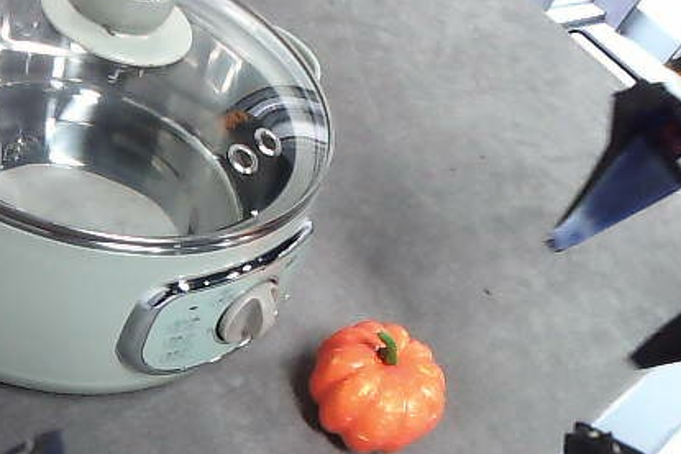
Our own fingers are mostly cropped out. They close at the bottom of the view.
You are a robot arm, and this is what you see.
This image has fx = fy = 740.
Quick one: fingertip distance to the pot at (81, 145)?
16.4 in

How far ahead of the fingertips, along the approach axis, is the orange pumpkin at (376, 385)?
10.8 in

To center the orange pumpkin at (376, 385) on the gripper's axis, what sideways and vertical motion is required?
Right: 1.4 in / down: 5.0 in

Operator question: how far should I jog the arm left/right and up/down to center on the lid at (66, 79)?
Left: 6.0 in / up: 1.5 in

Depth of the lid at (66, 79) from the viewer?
18.0 in

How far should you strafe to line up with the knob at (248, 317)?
Left: 1.4 in

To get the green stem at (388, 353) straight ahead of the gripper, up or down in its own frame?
Down

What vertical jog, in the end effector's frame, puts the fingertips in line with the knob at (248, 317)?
Down: 2.8 in

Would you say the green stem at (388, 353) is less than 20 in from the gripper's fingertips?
Yes

